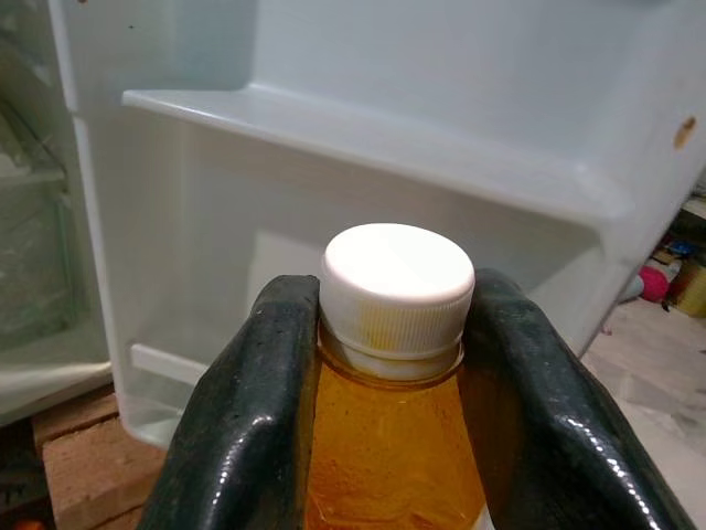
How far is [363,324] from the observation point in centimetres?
7.4

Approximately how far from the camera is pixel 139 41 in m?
0.26

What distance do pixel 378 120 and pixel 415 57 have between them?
44mm

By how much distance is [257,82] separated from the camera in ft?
0.99

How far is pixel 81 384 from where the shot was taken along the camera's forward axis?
1.750 ft

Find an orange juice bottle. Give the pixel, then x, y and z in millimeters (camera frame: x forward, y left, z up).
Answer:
[392,442], at (85, -7, -35)

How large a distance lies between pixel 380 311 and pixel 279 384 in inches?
0.82

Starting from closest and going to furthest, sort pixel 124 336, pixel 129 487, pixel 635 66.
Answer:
pixel 635 66
pixel 124 336
pixel 129 487

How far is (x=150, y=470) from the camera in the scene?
500 mm

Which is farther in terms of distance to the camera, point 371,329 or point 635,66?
point 635,66

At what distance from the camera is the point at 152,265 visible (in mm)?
354

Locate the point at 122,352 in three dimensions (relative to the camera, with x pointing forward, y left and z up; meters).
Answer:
(0.364, 0.190, -0.077)

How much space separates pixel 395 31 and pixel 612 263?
7.18 inches

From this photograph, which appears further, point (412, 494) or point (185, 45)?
point (185, 45)

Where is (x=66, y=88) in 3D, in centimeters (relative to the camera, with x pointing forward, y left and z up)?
(24.8, 16.1, 9.5)

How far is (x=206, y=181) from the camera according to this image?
0.34 meters

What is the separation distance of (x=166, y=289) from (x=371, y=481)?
333mm

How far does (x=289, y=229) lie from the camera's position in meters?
0.35
